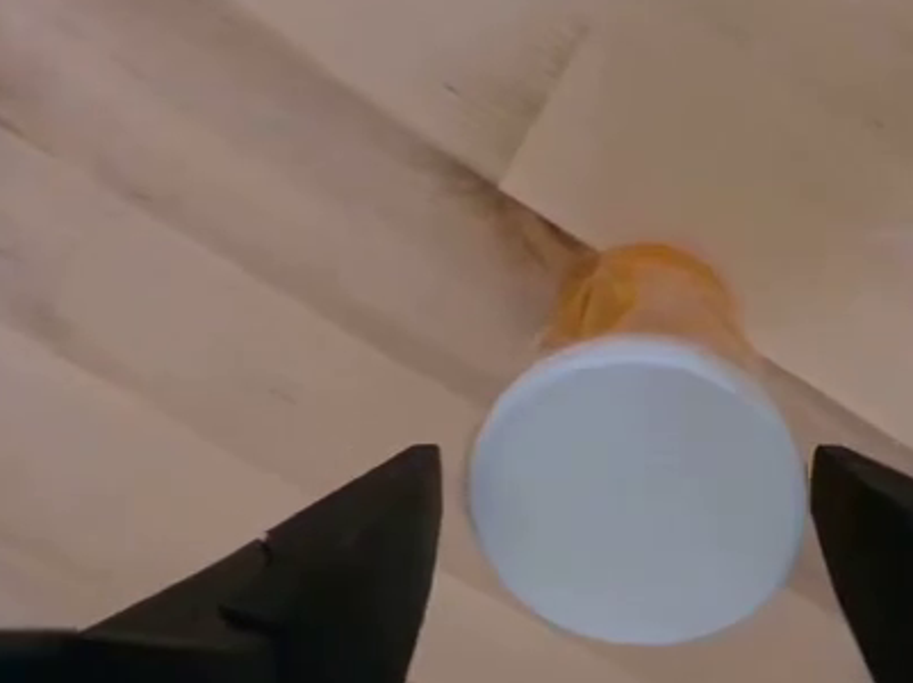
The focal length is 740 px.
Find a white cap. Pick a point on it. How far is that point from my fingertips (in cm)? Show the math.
Where the fingertips would meet: pixel (637, 471), depth ~ 10.9 cm
White cap: pixel (640, 511), depth ~ 9.5 cm
Ahead = object depth - fingertip depth = 9.5 - 10.9 = -1.4 cm
Right of the fingertips ~ -0.1 cm
Down from the fingertips ~ 0.3 cm
Distance = sqrt(ahead**2 + right**2 + down**2) = sqrt((-1.4)**2 + (-0.1)**2 + 0.3**2) = 1.4 cm
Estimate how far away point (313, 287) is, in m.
0.161
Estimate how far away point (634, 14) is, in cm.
13.3
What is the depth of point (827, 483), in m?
0.102
